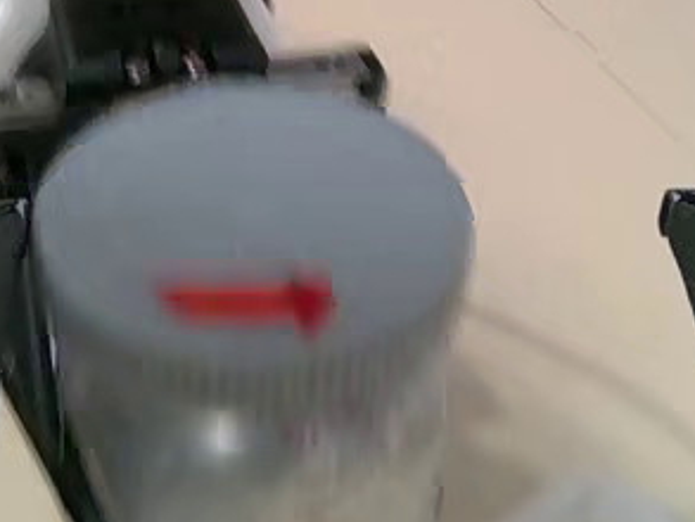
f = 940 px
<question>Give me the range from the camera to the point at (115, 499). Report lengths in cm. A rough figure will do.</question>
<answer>Roughly 10cm.</answer>
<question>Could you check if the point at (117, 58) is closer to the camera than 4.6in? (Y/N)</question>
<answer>N.</answer>
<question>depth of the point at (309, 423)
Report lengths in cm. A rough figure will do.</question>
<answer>Roughly 9cm.</answer>
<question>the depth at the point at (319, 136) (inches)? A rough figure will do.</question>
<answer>Roughly 4in.</answer>
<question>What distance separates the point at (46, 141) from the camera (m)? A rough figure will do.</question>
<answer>Roughly 0.15m.</answer>
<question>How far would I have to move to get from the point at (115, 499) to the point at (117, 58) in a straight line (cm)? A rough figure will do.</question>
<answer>Roughly 8cm.</answer>
